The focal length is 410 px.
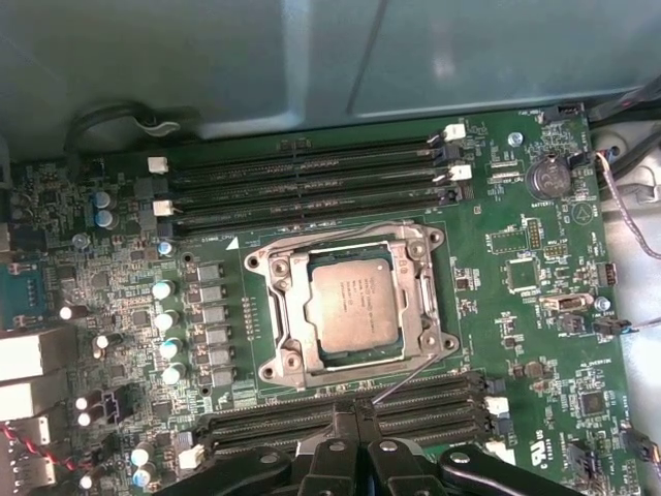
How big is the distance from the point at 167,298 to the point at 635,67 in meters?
0.250

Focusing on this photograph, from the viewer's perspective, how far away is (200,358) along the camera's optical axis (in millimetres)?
201

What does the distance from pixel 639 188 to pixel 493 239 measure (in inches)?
4.03

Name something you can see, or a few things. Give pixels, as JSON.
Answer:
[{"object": "thin silver wire locking lever", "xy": [405, 379]}]

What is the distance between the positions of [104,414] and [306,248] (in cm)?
12.0

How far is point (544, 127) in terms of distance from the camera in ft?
0.728

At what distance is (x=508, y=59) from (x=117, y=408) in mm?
228

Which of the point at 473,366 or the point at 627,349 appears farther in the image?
the point at 627,349

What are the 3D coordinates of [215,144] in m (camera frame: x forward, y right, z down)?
(0.205, -0.058, -0.055)

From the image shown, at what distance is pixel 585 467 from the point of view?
0.208 meters

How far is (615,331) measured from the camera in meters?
0.206

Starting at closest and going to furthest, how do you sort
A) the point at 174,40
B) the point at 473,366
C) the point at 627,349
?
1. the point at 174,40
2. the point at 473,366
3. the point at 627,349

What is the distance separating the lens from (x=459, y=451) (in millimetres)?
106

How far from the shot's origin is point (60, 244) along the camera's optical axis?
198mm

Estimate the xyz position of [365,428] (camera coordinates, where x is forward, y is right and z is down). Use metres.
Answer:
(0.128, 0.011, 0.055)

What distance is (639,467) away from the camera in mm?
220

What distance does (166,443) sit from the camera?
19.9cm

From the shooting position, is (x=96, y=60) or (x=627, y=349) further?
(x=627, y=349)
